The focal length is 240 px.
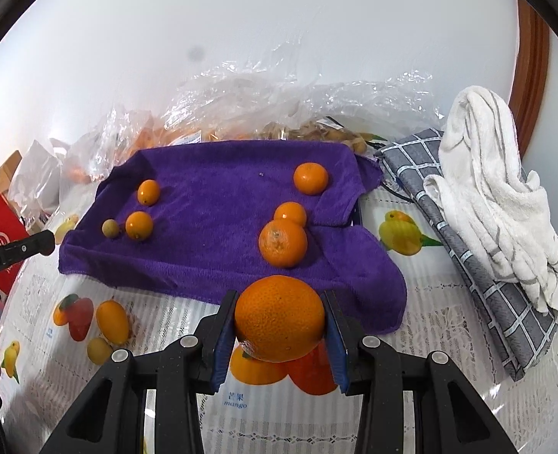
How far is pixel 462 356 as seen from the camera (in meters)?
0.131

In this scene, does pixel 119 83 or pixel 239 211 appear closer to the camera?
pixel 239 211

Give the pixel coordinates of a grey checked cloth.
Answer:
(494, 306)

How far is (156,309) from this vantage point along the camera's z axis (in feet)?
0.612

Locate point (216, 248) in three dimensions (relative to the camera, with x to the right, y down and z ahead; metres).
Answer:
(-0.061, 0.021, 0.226)

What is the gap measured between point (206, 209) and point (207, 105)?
18.9 centimetres

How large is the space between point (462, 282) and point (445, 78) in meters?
0.360

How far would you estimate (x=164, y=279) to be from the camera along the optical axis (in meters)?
0.180

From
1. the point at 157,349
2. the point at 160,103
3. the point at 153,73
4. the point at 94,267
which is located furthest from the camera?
the point at 160,103

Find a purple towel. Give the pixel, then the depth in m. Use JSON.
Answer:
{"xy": [214, 189], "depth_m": 0.290}

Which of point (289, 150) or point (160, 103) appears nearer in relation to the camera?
point (289, 150)

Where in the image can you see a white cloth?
(494, 189)

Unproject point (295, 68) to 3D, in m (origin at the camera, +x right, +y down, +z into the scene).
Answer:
(0.023, -0.224, 0.279)

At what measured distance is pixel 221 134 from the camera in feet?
1.073

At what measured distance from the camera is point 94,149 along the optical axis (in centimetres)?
32.4

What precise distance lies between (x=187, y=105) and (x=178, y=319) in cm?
32.3

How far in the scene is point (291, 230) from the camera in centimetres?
19.0

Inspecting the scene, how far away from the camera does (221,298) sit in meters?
0.181

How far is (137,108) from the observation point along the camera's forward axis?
38.8cm

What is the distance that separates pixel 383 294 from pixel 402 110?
242mm
